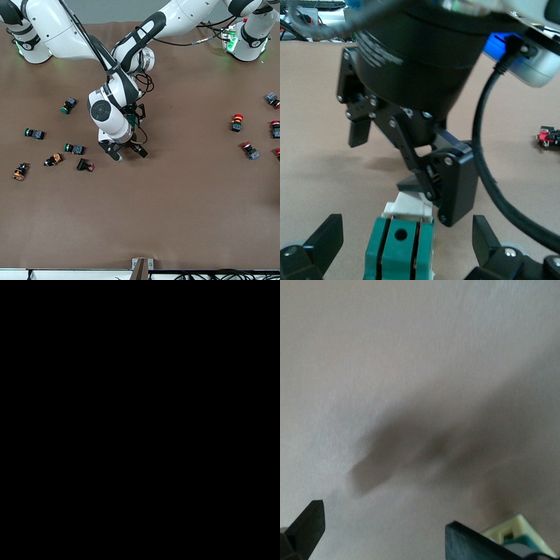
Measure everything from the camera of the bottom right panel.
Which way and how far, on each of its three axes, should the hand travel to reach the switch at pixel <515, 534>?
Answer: I'd say 7.3 centimeters to the right, 0.1 centimeters down and 3.7 centimeters back.
